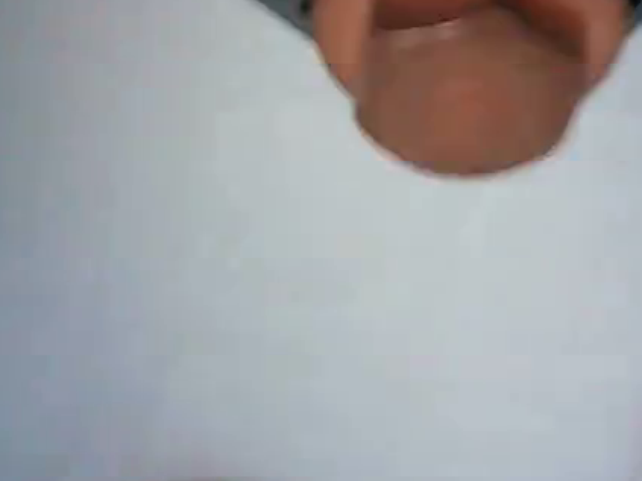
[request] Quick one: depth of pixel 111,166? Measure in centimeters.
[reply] approximately 29.1cm
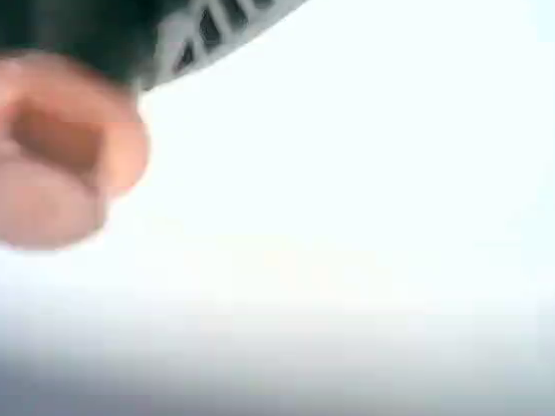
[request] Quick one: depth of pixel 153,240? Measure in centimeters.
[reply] approximately 24.3cm
